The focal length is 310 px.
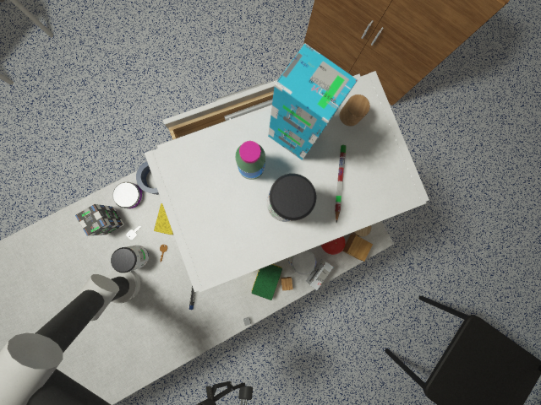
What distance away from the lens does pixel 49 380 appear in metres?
0.48

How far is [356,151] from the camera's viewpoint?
56.0 centimetres

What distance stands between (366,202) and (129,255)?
688 mm

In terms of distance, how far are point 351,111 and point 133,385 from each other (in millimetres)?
1025

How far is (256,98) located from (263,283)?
0.56 meters

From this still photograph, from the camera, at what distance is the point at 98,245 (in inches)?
39.29

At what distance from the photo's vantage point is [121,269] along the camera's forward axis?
88.9cm

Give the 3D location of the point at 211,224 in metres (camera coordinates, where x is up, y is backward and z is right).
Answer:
(-0.039, -0.538, -0.102)

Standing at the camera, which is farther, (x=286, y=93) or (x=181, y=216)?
(x=181, y=216)

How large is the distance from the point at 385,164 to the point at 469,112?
1.87 metres

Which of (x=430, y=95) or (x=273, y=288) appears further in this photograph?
(x=430, y=95)

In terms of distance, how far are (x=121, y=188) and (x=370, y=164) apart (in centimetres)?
77.9

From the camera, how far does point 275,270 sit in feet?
3.21

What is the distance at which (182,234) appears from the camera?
53.4cm

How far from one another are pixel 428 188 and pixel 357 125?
5.301 feet

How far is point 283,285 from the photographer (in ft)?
3.24

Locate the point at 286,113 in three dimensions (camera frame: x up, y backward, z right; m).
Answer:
(0.117, -0.407, 0.021)

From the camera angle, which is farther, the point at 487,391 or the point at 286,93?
the point at 487,391

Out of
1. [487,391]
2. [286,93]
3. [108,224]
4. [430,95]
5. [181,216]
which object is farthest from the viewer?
[430,95]

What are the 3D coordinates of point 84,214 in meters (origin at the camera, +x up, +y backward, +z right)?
(-0.035, -0.885, -0.531)

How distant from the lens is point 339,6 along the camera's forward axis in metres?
1.54

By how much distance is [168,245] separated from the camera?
3.307 feet

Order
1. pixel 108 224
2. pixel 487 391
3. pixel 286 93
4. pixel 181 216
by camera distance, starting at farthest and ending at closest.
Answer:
pixel 487 391, pixel 108 224, pixel 181 216, pixel 286 93
